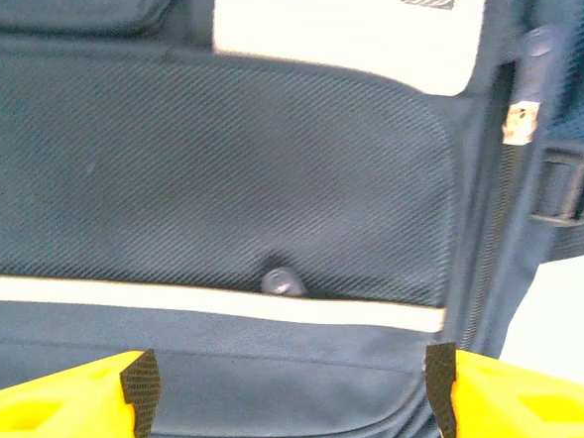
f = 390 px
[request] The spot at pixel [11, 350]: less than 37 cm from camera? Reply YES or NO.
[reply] YES
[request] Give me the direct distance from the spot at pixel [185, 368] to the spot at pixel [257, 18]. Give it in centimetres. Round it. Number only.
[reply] 15
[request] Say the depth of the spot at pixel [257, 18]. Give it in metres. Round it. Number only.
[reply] 0.16
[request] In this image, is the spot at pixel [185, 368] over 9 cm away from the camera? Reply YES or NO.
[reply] YES
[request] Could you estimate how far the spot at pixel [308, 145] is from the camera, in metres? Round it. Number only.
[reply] 0.16
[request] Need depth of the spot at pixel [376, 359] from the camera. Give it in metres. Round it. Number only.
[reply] 0.17
